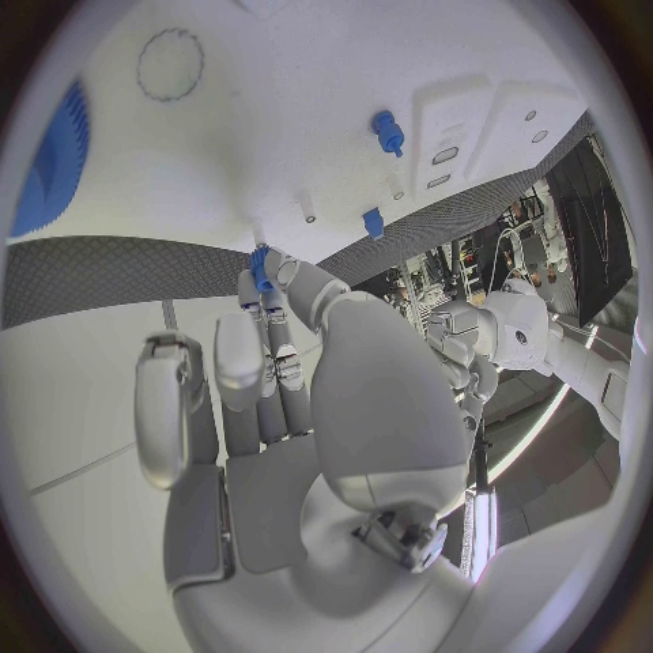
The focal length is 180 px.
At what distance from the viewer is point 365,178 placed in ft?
0.420

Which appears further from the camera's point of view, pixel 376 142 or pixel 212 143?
pixel 376 142

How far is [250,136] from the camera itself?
6.7cm

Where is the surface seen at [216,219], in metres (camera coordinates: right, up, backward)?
(-0.074, 0.062, -0.111)

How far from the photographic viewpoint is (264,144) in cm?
7.4

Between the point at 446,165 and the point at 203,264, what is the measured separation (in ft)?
0.803

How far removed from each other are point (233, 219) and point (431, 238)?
1.482ft

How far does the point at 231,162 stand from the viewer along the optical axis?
0.075 metres

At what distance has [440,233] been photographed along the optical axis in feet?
1.178

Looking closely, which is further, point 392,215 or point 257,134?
point 392,215

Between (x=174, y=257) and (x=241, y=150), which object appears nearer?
(x=241, y=150)

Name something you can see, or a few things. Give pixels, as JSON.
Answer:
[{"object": "blue gear-like disc", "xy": [49, 158]}]

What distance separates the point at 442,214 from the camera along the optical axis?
0.254m

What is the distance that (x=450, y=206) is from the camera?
0.747ft

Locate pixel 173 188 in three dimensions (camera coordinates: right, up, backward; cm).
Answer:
(-7.9, 6.0, -6.9)

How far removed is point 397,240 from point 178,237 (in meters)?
0.348

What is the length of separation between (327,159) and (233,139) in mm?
60

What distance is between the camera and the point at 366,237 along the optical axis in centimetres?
26.3
